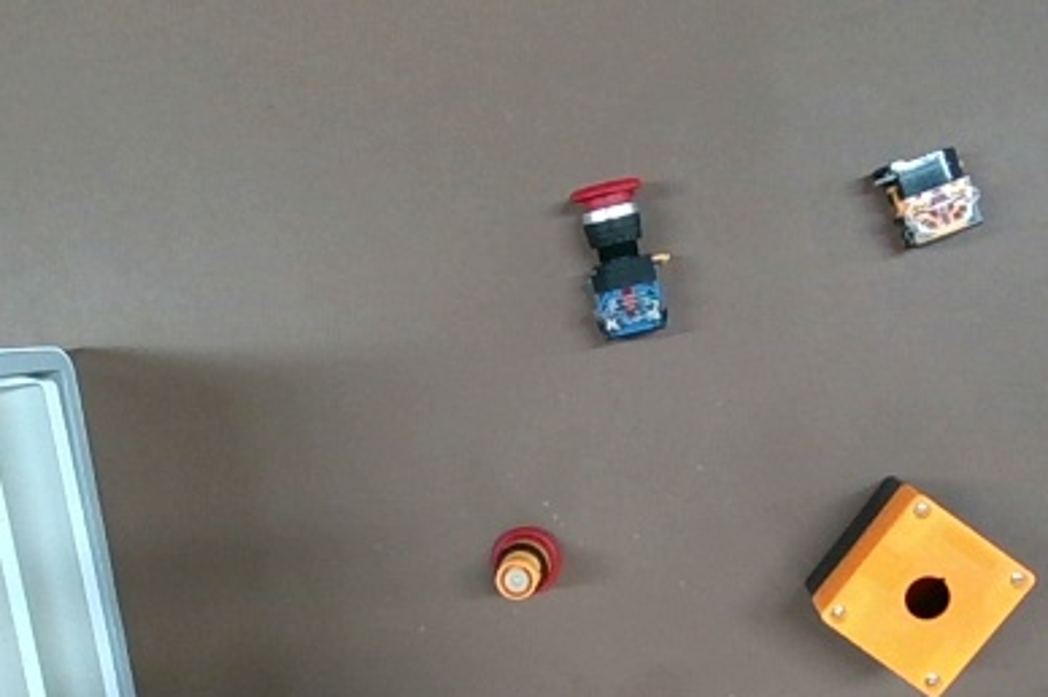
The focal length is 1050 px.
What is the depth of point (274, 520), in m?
0.59
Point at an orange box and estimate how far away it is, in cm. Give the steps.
Location: (911, 587)
Edges: (844, 537), (987, 639)
Size in the image = sqrt((987 - 844)^2 + (639 - 537)^2) = 176 px
Physical size ≈ 8.2 cm
Depth = focal length * physical size / size in the image = 1050 * 8.2 / 176 = 48.9 cm
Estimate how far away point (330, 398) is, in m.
0.58
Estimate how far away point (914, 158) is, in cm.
52.7
